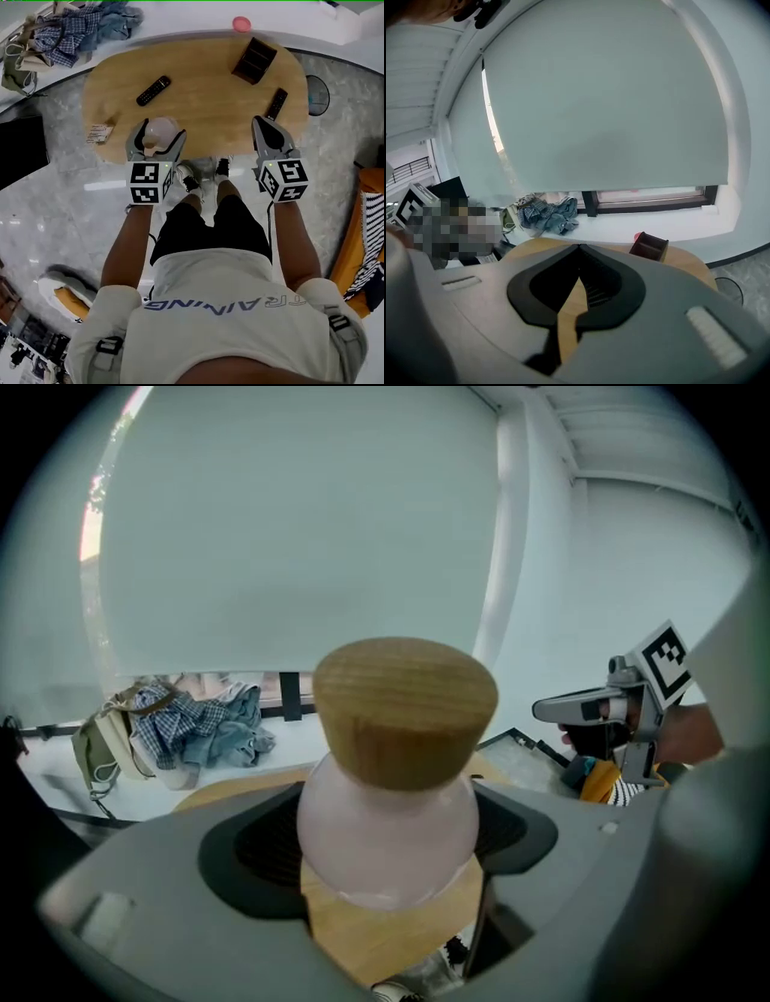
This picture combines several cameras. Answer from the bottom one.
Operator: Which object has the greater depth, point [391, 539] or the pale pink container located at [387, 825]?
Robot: I'd go with point [391, 539].
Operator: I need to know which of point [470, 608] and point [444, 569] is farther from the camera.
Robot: Point [470, 608], it's more distant.
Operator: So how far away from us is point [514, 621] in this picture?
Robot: Its depth is about 79.3 centimeters.
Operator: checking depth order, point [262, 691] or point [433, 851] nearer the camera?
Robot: point [433, 851]
